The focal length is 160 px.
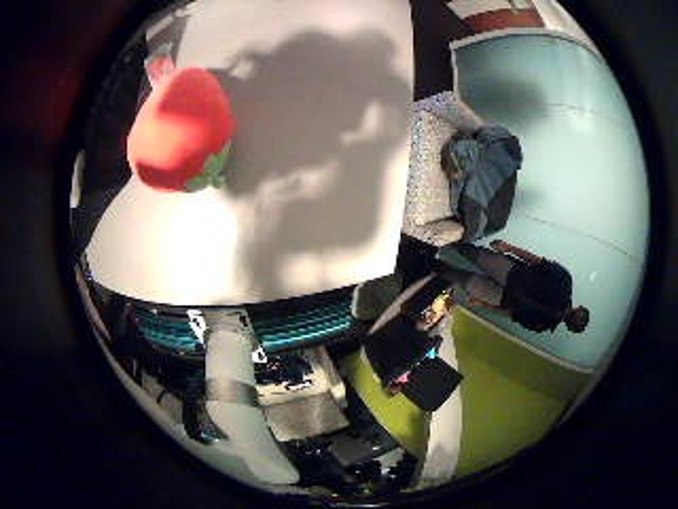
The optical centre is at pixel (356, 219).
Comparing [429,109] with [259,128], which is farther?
[429,109]

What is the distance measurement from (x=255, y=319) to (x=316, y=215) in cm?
26.1

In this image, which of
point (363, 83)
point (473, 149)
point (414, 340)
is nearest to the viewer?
point (363, 83)

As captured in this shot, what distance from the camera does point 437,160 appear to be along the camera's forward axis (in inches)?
32.53

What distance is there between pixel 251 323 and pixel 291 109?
385mm

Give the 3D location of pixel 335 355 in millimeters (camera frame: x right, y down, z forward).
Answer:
(-259, 1601, 1446)

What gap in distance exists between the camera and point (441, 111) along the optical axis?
701 mm

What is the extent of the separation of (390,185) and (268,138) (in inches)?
8.52

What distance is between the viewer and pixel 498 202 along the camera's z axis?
0.852 metres

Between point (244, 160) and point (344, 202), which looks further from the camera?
point (344, 202)

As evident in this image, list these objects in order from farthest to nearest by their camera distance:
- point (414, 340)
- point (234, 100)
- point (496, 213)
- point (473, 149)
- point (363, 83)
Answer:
point (496, 213), point (473, 149), point (414, 340), point (363, 83), point (234, 100)

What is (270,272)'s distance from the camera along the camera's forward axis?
0.212 meters

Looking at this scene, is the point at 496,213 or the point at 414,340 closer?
the point at 414,340

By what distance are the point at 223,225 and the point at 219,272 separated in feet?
0.234

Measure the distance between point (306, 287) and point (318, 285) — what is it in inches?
0.90

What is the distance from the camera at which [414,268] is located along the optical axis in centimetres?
175.5

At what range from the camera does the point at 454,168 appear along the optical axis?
32.04 inches

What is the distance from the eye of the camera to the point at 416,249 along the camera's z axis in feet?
5.517

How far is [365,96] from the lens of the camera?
22.3cm

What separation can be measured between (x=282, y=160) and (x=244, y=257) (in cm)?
14.5

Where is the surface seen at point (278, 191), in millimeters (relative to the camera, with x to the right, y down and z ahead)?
(-106, -33, 197)

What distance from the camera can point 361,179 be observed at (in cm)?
25.6

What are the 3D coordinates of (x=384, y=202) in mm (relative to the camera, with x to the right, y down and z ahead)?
(49, -26, 292)
